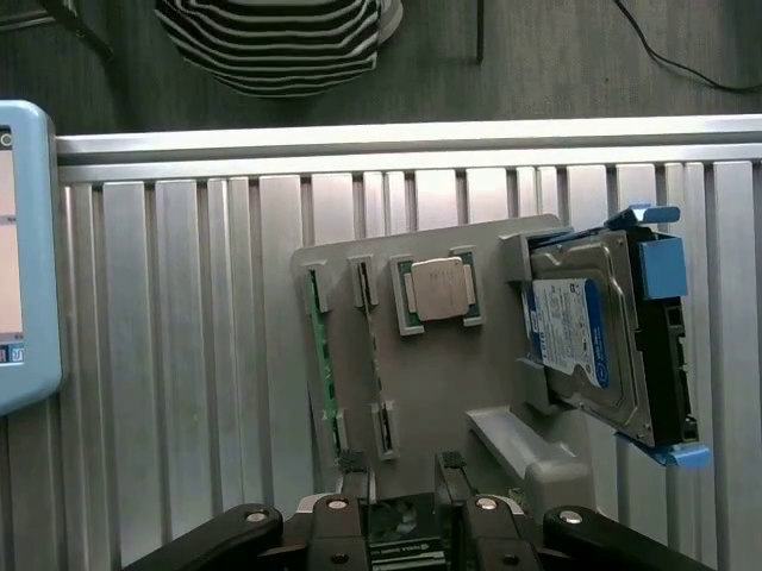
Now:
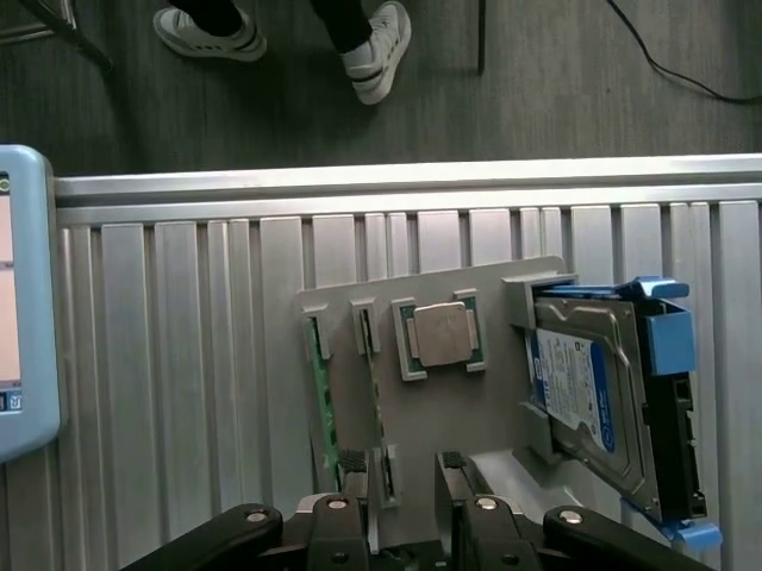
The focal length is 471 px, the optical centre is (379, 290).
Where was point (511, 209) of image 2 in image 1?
[507, 169]
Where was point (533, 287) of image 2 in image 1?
[529, 239]
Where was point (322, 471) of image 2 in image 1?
[320, 424]
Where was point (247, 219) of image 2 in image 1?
[246, 177]
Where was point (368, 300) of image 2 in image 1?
[366, 254]
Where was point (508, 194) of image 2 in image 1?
[505, 154]
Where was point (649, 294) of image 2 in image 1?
[641, 219]
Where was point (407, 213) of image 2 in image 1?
[405, 172]
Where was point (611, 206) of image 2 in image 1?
[606, 166]
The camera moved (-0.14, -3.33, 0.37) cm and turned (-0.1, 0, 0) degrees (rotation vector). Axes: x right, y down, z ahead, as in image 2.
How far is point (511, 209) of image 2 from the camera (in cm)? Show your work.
In image 1: (507, 169)
Lens distortion: small
Corrected for the turn = (507, 169) rotated by (0.1, 0, 0) degrees = (507, 168)
Disparity in y = 168 - 209 = -41 px
Pixels from centre = 168 - 290 = -122 px
Depth = (focal length · move down - pixels from centre · move ahead) / disparity = (471 · (-3.33) - (-122) · 0.37) / (-41) = (-1568.43 - (-45.14)) / (-41) = -1523.29 / (-41) = 37.2 cm
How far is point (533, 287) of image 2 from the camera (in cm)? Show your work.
In image 1: (529, 239)
Lens distortion: small
Corrected for the turn = (529, 239) rotated by (0.1, 0, 0) degrees = (529, 238)
Disparity in y = 238 - 287 = -49 px
Pixels from centre = 238 - 290 = -52 px
Depth = (focal length · move down - pixels from centre · move ahead) / disparity = (471 · (-3.33) - (-52) · 0.37) / (-49) = (-1568.43 - (-19.24)) / (-49) = -1549.19 / (-49) = 31.6 cm
